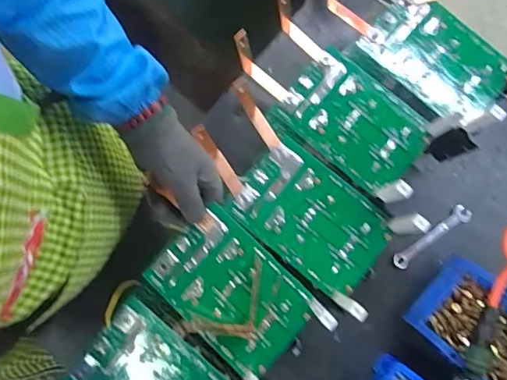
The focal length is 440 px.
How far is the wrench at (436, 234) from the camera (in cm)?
61.8
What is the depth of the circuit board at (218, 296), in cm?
47.7
